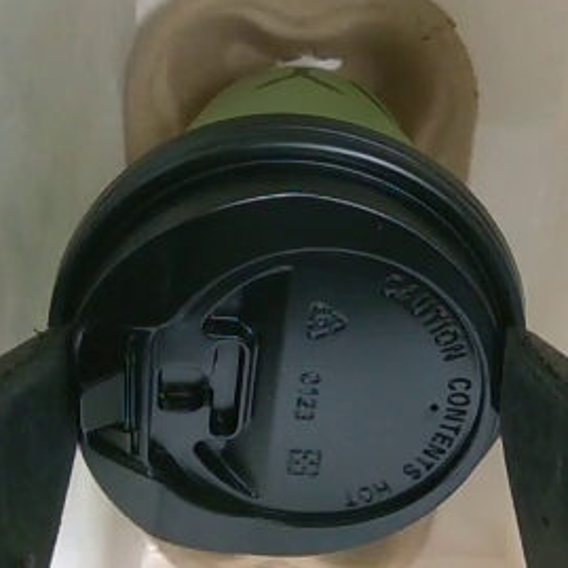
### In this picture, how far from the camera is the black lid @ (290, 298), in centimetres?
approx. 13.4 cm

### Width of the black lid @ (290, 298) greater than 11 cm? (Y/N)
N

